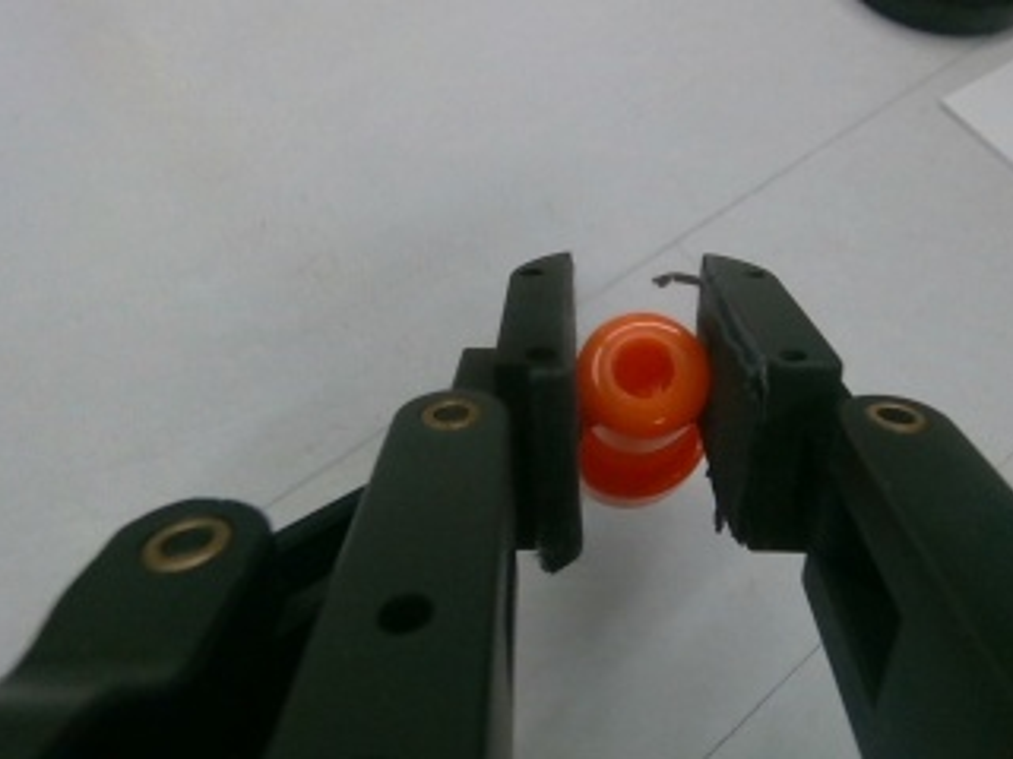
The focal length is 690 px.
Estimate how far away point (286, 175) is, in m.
0.181
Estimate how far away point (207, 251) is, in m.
0.169
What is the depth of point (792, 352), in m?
0.087
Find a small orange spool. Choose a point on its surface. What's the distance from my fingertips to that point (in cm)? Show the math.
Where the fingertips would meet: at (619, 350), depth ≈ 10.8 cm
Small orange spool: at (641, 371), depth ≈ 10.6 cm
Forward = object depth - fingertip depth = 10.6 - 10.8 = -0.2 cm
Right of the fingertips ≈ 0.3 cm
Down from the fingertips ≈ 0.3 cm
Straight-line distance = √(forward² + right² + down²) = √((-0.2)² + 0.3² + 0.3²) = 0.5 cm
